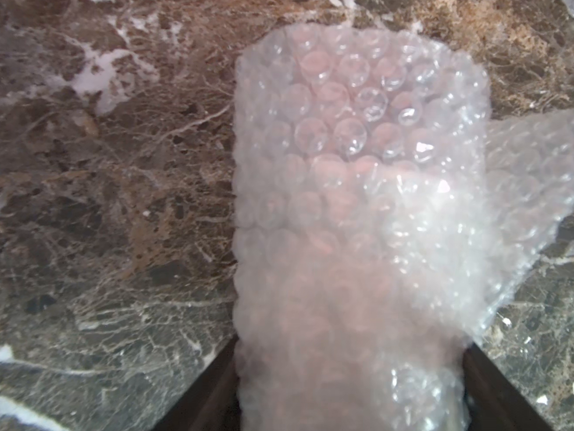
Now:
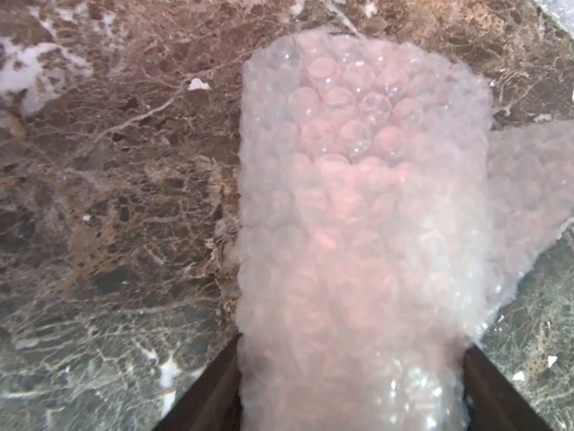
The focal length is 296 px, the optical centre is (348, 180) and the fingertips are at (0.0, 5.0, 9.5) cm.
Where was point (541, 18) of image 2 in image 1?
out of view
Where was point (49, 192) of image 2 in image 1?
[115, 187]
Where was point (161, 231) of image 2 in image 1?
[211, 231]
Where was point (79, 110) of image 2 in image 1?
[145, 113]
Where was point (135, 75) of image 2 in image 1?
[196, 82]
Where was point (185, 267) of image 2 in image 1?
[230, 266]
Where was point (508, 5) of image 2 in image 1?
[552, 27]
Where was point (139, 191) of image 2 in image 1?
[193, 191]
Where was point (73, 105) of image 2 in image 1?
[140, 108]
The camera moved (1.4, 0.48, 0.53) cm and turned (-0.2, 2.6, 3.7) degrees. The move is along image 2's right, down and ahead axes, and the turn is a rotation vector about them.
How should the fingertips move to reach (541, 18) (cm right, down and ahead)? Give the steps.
In image 1: out of view, so can't triangulate
Depth by eye ≈ 20.8 cm
Right of the camera ≈ 13.6 cm
Down from the camera ≈ -10.7 cm
From the fingertips = (right, down, depth) − fingertips = (13.6, -10.7, 20.8) − (0.0, 5.0, 9.5) = (13.6, -15.7, 11.3) cm
If I closed now, would that point be between the fingertips? no
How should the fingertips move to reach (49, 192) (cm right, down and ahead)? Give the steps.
In image 1: (115, 187)
Lens distortion: small
Corrected for the turn = (115, 187) rotated by (0.2, -2.6, -3.7) degrees = (93, 202)
Parallax in x = 93 − 49 = 44 px
Pixels from centre = 93 − 348 = -255 px
Depth = (focal length × move right − pixels from centre × move ahead) / parallax = (296 × 1.4 − (-255) × 0.53) / 44 = (414.4 − (-135.15)) / 44 = 549.55 / 44 = 12.5 cm
Right of the camera = (x − centre x) × depth / focal length = (49 − 348) × 12.5 / 296 = -12.6 cm
Down from the camera = (y − centre y) × depth / focal length = (192 − 180) × 12.5 / 296 = 0.5 cm
From the fingertips = (right, down, depth) − fingertips = (-12.6, 0.5, 12.5) − (0.0, 5.0, 9.5) = (-12.6, -4.5, 3.0) cm
If I closed now, would that point be between the fingertips? no
